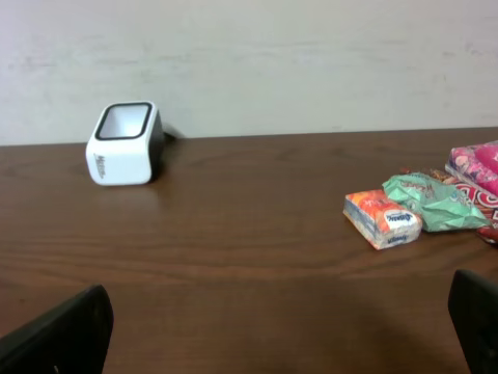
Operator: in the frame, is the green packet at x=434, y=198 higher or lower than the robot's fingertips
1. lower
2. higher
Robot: 2. higher
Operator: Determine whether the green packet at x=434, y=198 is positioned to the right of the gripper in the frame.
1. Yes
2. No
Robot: 1. Yes
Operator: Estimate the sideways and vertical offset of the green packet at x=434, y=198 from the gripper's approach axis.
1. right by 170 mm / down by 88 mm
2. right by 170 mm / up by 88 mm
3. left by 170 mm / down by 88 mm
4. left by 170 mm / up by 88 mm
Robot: 1. right by 170 mm / down by 88 mm
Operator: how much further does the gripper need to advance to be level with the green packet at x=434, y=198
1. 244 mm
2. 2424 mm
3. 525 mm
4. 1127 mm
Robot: 1. 244 mm
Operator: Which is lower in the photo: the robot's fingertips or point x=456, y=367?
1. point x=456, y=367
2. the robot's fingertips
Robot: 1. point x=456, y=367
